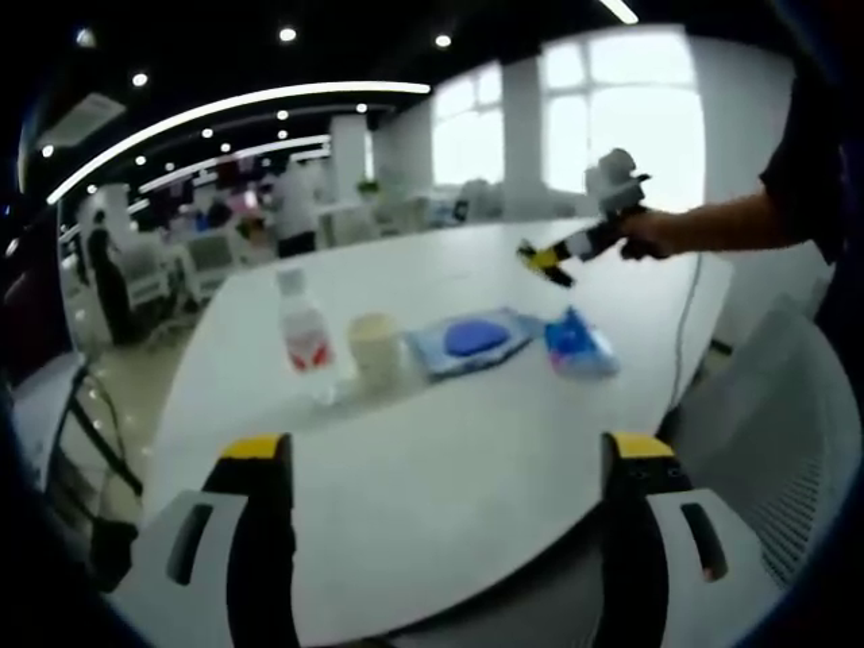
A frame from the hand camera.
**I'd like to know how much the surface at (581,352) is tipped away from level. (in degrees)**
6

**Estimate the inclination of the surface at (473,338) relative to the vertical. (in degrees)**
86

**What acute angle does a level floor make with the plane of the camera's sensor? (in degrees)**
61

